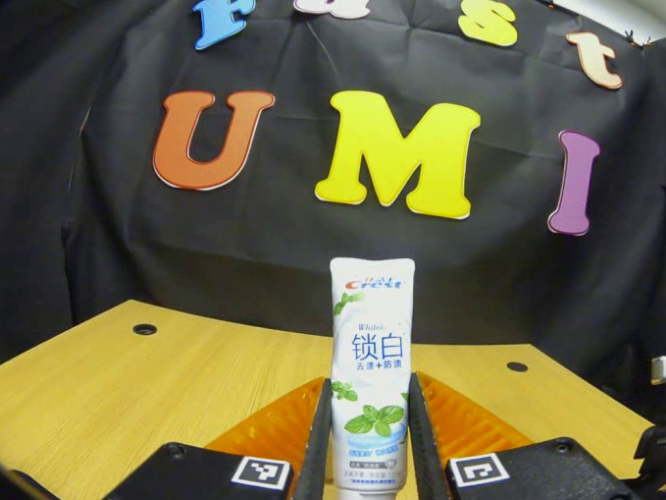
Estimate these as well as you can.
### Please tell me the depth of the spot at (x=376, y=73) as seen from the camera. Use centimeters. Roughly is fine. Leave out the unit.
63

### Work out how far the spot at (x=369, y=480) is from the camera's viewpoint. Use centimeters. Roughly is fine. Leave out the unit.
9

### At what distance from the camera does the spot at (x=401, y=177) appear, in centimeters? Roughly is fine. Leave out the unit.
66

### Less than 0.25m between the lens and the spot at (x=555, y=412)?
No.

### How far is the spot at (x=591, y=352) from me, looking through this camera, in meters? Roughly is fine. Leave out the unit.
0.59

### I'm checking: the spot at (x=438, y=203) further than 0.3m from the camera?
Yes.

